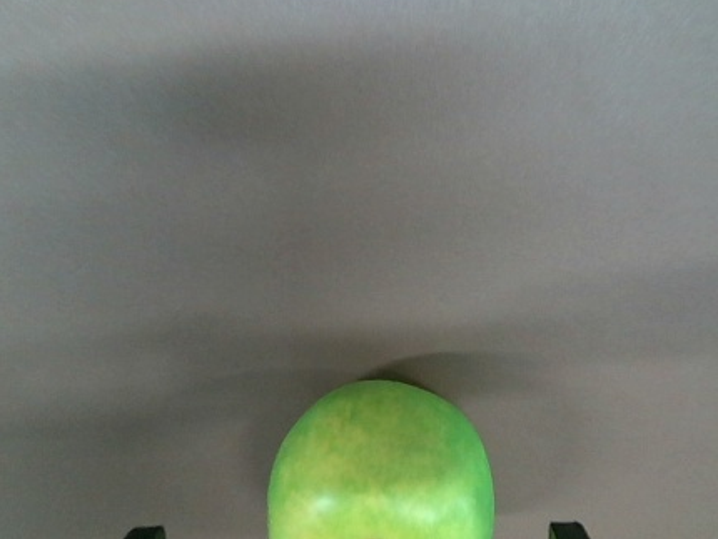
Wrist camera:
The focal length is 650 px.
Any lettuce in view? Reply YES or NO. NO
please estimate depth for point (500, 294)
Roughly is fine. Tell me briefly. 0.24 m, roughly.
